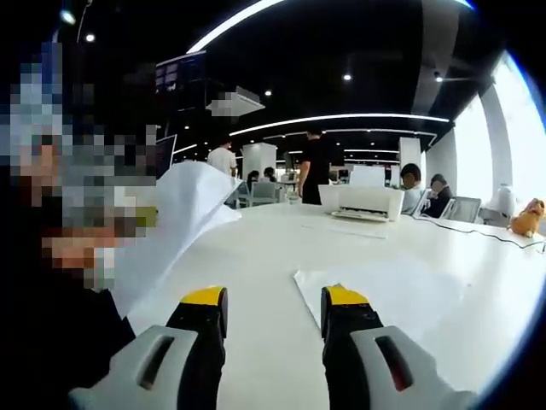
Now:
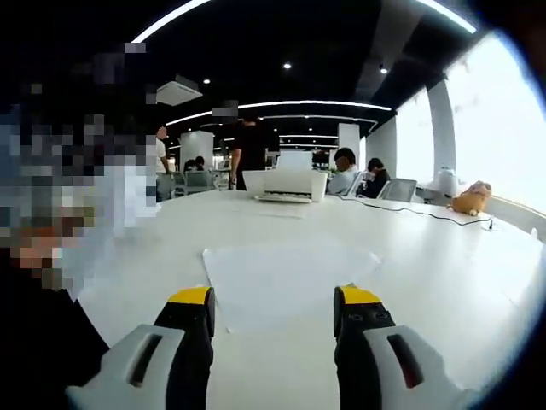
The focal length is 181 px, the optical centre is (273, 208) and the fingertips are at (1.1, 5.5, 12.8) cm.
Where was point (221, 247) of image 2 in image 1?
[312, 267]
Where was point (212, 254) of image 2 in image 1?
[305, 276]
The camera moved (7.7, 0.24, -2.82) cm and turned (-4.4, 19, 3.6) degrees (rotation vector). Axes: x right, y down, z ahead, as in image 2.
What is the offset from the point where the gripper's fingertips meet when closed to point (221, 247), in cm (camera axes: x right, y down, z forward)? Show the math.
In image 1: (312, 267)
Lens distortion: too large to triangulate
Depth by eye ≈ 35.5 cm
Right of the camera ≈ -10.7 cm
Down from the camera ≈ 8.1 cm
From the fingertips = (right, down, depth) − fingertips = (-10.7, 8.1, 35.5) − (1.1, 5.5, 12.8) = (-11.8, 2.6, 22.7) cm
Would the fingertips close on that exact spot? no
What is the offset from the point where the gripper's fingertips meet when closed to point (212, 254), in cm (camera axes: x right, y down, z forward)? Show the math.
In image 1: (305, 276)
Lens distortion: too large to triangulate
Depth by eye ≈ 31.8 cm
Right of the camera ≈ -11.4 cm
Down from the camera ≈ 8.8 cm
From the fingertips = (right, down, depth) − fingertips = (-11.4, 8.8, 31.8) − (1.1, 5.5, 12.8) = (-12.5, 3.3, 19.0) cm
Would the fingertips close on that exact spot? no
